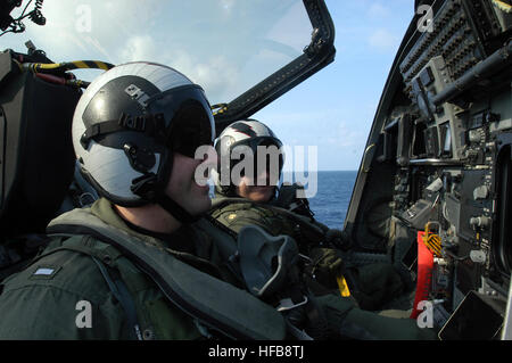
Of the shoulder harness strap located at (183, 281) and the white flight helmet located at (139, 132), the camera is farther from the white flight helmet.
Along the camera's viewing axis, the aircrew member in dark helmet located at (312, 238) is 171.2 centimeters out.
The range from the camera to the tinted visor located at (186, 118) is 86.5 centimeters.
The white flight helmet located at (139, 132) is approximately 24.5 centimeters in width.
